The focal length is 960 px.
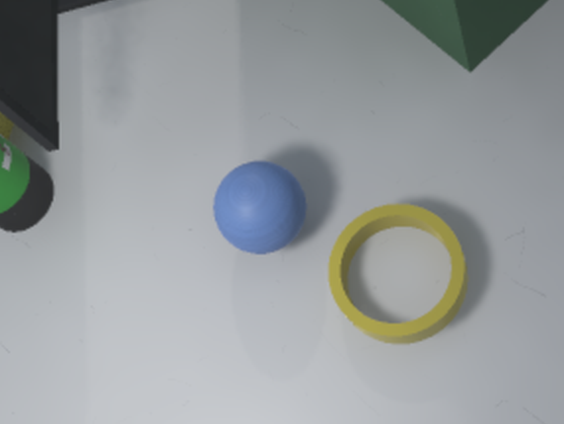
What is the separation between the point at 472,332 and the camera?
653 mm

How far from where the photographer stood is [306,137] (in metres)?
0.74

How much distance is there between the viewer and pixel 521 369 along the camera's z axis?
25.06 inches

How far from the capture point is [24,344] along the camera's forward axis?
0.74 meters

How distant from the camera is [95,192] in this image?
30.46 inches
